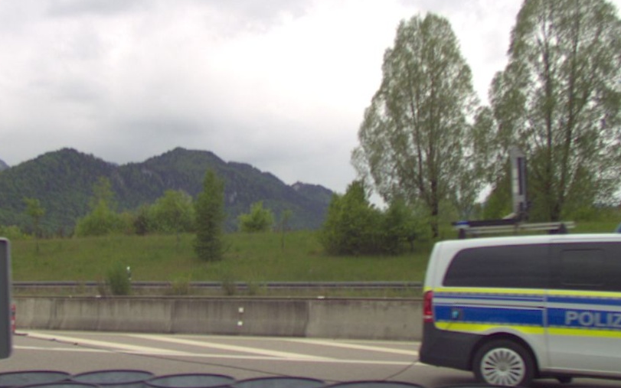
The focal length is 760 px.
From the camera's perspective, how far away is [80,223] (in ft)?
206

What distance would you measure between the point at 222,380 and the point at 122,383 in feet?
4.55

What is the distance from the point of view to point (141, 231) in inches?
2430

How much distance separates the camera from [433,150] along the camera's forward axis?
157ft

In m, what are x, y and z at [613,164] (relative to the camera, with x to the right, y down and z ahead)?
(14.72, -1.25, 40.96)

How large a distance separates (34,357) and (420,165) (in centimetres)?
3451

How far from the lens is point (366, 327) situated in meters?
16.9

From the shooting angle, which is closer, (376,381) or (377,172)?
(376,381)

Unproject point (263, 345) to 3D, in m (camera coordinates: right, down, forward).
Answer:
(-0.97, 3.06, 15.73)

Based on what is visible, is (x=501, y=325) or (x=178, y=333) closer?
(x=501, y=325)

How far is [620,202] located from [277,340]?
28.3 metres

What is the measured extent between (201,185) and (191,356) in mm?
32703

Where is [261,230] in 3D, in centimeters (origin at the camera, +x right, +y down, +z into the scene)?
(-388, 277, 5946)

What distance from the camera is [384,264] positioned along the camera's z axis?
41152 mm

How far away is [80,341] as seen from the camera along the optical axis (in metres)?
16.5

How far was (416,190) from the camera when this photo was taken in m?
45.9

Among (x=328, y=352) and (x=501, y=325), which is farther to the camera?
(x=328, y=352)

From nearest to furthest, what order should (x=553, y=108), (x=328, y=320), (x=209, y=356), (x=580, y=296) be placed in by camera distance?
(x=580, y=296) → (x=209, y=356) → (x=328, y=320) → (x=553, y=108)

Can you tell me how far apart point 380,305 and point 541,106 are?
85.9ft

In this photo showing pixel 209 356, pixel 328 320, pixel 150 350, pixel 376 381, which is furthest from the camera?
pixel 328 320

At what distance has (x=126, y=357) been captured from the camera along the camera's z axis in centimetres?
1302

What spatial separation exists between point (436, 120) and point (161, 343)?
32199 mm

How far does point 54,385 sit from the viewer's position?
9.71 m
